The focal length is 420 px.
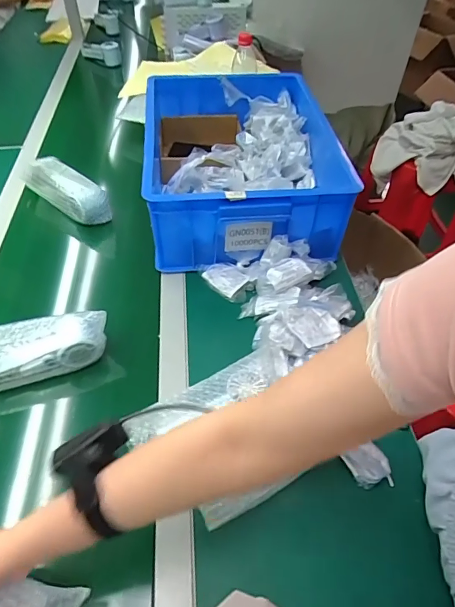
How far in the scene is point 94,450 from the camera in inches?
14.37

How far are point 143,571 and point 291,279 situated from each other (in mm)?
457

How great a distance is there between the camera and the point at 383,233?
1.447 m

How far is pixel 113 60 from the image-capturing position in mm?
1344

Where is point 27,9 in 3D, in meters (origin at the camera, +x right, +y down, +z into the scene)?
(-0.847, -1.246, 1.769)

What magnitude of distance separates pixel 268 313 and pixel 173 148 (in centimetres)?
57.1

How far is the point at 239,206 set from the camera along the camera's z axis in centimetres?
64.2

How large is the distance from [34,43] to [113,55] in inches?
14.07

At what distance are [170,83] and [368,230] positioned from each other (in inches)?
33.02

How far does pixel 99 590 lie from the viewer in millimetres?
527

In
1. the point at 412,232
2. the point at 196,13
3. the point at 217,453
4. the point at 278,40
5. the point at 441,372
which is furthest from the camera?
the point at 412,232

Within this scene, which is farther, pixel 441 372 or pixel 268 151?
pixel 268 151

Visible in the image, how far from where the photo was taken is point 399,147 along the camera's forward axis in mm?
1356

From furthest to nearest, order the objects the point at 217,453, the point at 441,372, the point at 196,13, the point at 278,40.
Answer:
the point at 278,40 > the point at 196,13 > the point at 217,453 > the point at 441,372

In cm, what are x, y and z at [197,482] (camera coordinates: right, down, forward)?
(-2.4, 14.6, 34.1)

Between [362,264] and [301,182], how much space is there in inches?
32.83

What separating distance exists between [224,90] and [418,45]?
1.894 metres

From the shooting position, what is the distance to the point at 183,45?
127.7 cm

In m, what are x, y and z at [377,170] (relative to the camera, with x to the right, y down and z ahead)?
(0.497, -0.439, 1.380)

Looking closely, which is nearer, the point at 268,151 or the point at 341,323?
the point at 341,323

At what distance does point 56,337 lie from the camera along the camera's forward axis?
1.905 ft

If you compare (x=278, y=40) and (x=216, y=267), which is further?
(x=278, y=40)

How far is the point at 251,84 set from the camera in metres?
0.905
